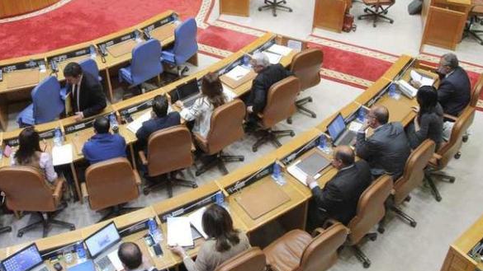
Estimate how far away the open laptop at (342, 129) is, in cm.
530.9
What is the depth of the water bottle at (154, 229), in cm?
432.0
